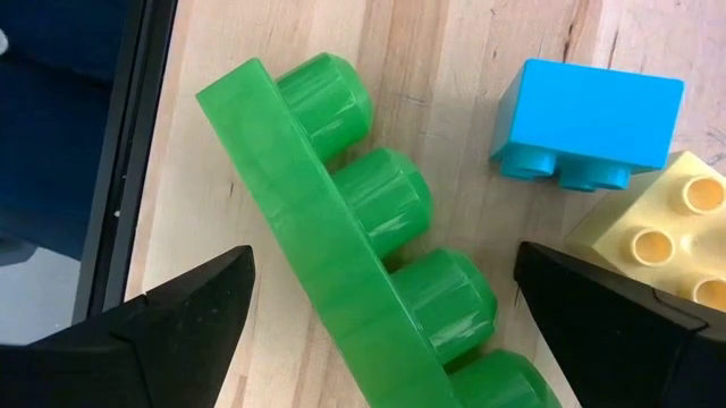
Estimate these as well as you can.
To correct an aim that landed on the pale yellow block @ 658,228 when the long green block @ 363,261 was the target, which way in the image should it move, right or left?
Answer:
left
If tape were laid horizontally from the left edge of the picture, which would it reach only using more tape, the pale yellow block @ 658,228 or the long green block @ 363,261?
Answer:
the pale yellow block
